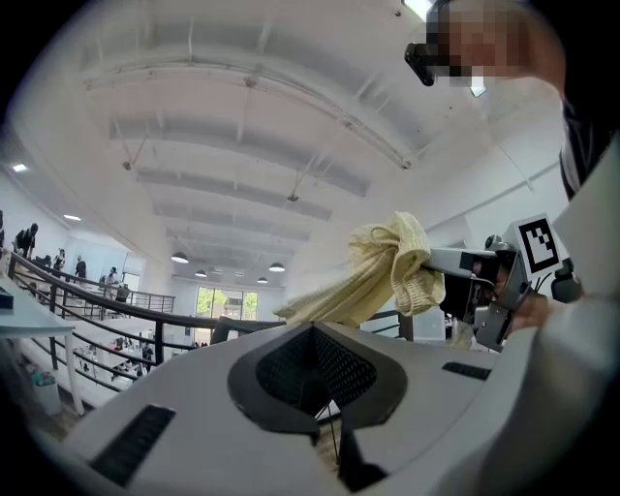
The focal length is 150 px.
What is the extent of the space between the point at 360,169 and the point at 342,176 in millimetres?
435

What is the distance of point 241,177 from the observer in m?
3.037

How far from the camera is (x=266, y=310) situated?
6.877 metres

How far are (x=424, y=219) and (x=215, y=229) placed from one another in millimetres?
5938

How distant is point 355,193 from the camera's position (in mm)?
3206

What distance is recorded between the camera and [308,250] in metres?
5.550

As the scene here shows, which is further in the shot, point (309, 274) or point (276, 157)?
point (309, 274)

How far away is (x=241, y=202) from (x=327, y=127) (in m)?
2.943

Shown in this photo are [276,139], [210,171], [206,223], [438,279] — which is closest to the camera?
[438,279]

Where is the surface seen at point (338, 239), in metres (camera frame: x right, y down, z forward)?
(0.798, -0.244, 4.068)

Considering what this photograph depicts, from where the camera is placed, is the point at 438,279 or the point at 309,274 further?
the point at 309,274

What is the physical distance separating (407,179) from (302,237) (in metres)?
3.853

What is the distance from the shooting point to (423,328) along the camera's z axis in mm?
3193

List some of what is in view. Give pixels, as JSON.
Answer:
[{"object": "bunched cloth", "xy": [388, 271]}]

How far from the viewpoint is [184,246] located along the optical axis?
5.020m

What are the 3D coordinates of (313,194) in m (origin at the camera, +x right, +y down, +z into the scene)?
(0.080, -1.385, 3.599)

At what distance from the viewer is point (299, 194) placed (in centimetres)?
359.3

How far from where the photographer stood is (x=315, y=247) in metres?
5.148
